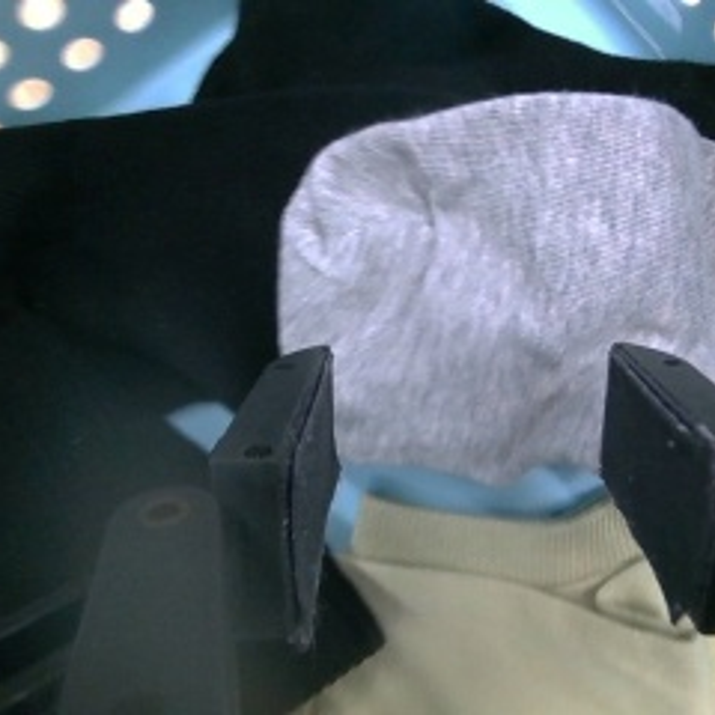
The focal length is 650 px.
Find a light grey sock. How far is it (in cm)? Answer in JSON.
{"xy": [525, 230], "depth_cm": 12.4}
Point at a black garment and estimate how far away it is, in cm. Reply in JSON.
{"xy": [448, 46], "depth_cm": 15.5}
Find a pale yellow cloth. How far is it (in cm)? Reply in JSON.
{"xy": [516, 603], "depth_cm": 15.0}
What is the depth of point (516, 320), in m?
0.125
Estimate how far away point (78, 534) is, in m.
0.128
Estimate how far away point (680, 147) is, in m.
0.124
